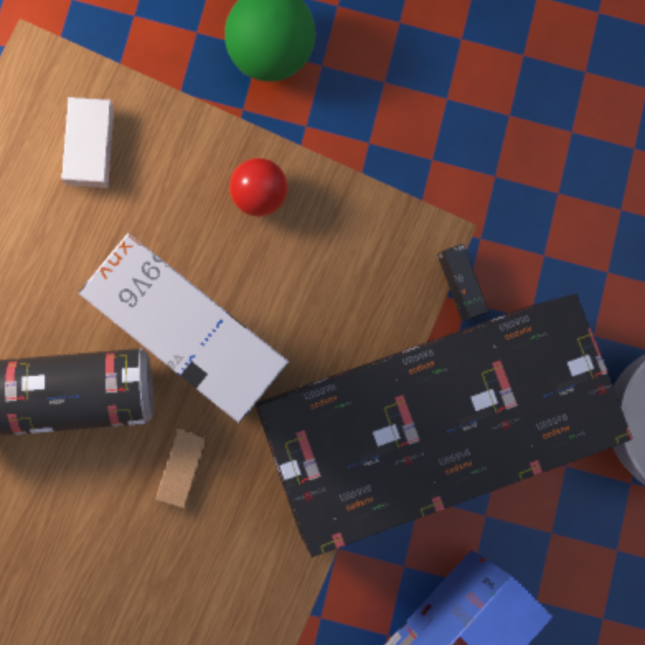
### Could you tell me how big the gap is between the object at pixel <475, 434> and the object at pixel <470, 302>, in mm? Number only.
6

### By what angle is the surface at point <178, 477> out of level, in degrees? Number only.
0

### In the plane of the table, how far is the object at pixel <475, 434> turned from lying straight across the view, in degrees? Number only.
20

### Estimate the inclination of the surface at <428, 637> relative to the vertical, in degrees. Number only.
0

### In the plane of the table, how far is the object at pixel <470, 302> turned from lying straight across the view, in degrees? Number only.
70

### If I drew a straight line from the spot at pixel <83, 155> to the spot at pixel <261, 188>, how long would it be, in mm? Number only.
135

